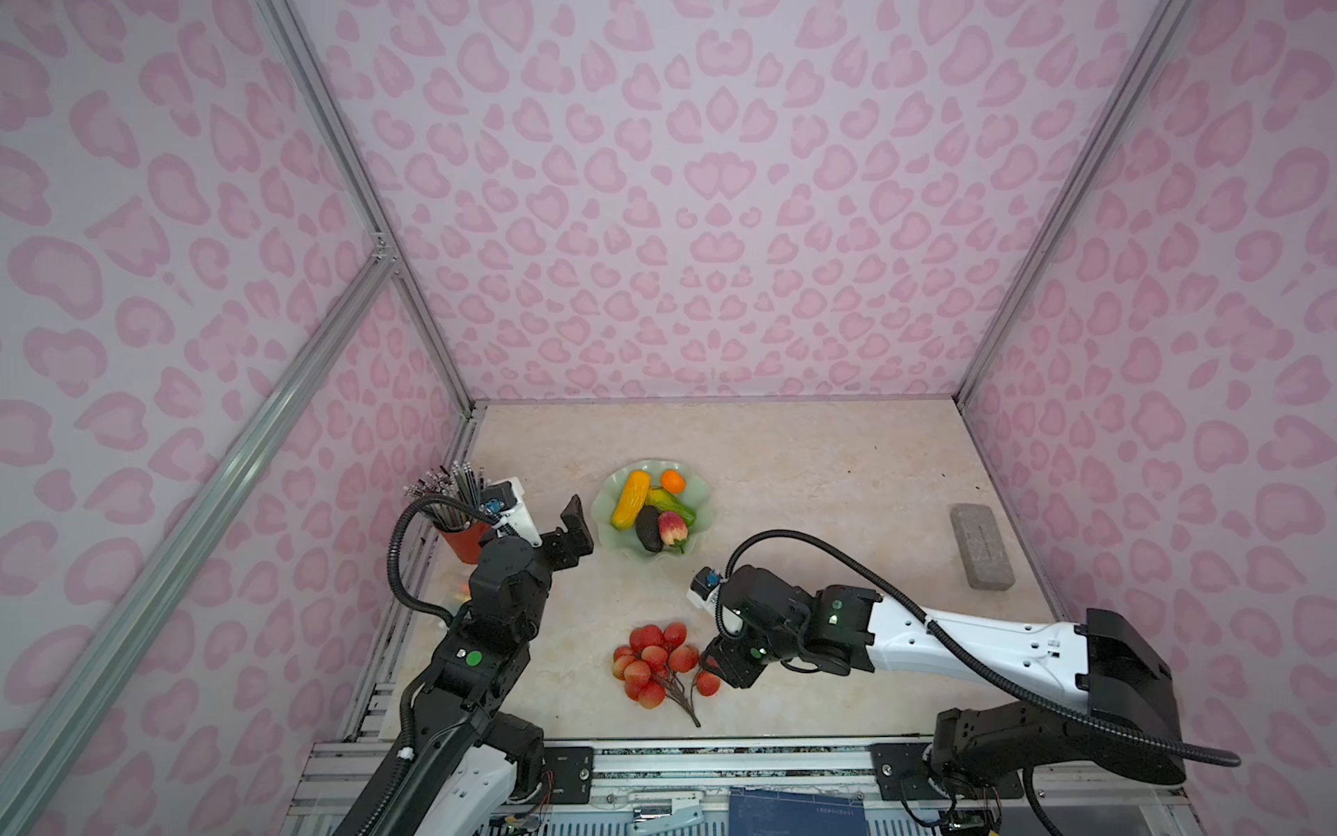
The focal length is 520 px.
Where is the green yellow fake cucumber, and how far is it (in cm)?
(663, 502), 100.1 cm
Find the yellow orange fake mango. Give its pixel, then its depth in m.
(636, 492), 0.997 m
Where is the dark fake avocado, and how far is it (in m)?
(647, 518), 0.985 m
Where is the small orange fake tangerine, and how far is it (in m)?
(672, 479), 1.014 m
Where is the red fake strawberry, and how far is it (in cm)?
(672, 527), 93.7 cm
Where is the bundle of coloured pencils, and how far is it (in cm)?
(462, 480), 92.4 cm
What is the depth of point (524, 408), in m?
1.235
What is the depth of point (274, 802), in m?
0.707
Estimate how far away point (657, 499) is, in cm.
100.3
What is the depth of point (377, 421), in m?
0.948
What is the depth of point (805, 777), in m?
0.756
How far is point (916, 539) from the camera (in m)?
1.005
